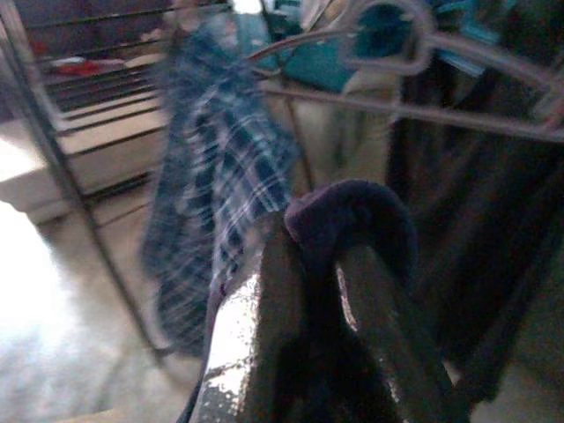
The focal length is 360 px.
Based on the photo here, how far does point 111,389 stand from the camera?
0.73 m

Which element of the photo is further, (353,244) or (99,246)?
(99,246)

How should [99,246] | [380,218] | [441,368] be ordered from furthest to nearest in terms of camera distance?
[99,246], [380,218], [441,368]

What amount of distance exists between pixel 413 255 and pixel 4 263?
1247 mm

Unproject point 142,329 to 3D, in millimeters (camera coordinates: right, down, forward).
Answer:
(-299, 243, 738)

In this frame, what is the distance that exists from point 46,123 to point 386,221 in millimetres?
669

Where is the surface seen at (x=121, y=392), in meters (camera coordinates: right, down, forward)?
(-0.339, 0.371, 0.729)

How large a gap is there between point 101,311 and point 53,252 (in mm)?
303

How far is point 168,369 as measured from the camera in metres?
0.76

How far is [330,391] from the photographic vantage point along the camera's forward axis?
0.07 meters

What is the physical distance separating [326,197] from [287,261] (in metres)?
0.02

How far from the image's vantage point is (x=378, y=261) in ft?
0.23

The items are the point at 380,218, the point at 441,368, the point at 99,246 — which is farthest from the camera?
the point at 99,246

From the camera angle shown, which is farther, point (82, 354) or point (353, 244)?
point (82, 354)

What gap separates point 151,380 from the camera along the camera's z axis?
745 mm

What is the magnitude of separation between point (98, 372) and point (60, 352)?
4.48 inches

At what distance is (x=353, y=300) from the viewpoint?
61 millimetres

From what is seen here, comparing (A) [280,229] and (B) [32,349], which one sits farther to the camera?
(B) [32,349]

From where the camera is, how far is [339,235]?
7.4cm

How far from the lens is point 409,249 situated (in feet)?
0.27

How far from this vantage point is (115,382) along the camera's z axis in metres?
0.74

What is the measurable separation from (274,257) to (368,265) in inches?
0.69

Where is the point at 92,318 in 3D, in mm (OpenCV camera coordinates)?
(-468, 258, 858)
